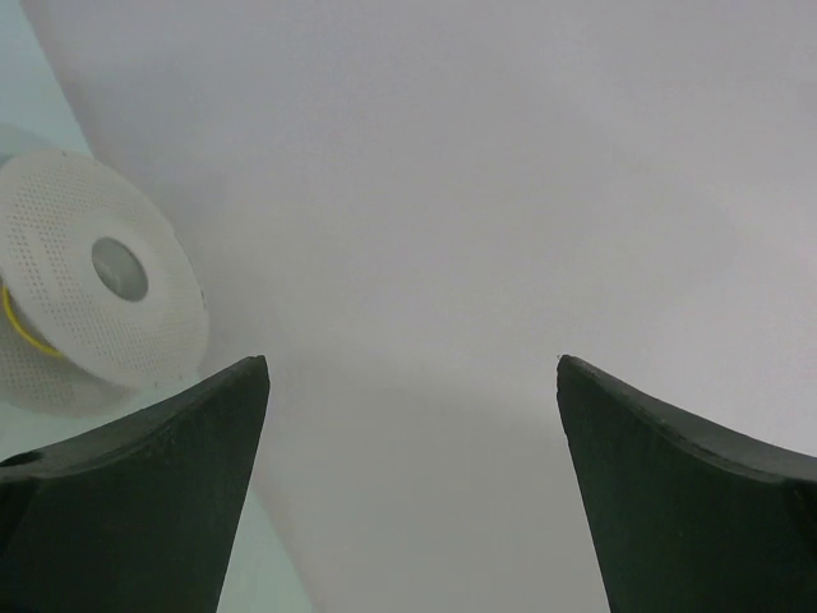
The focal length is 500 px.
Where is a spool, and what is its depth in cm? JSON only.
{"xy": [97, 287], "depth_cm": 35.7}
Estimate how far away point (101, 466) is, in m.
0.072
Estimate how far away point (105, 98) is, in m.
0.513
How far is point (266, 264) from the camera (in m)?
0.521
